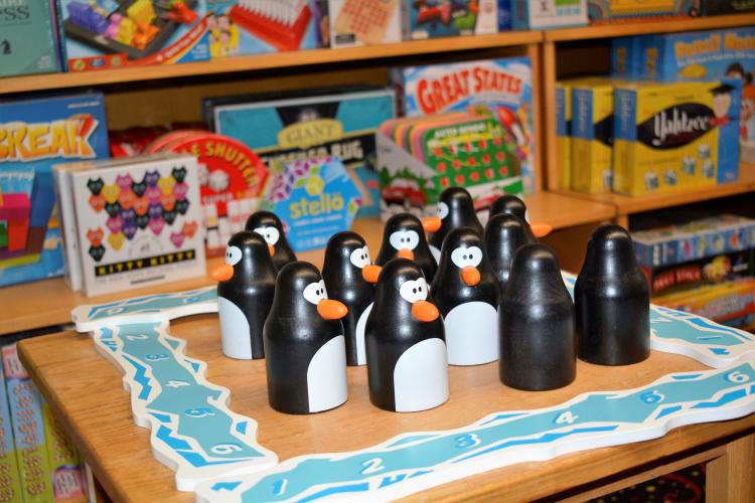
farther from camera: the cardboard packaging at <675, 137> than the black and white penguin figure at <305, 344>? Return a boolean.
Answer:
True
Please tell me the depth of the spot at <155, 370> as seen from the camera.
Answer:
1.38 m.
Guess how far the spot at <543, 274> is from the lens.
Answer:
1.28 m.
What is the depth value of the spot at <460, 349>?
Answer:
1.36 m.
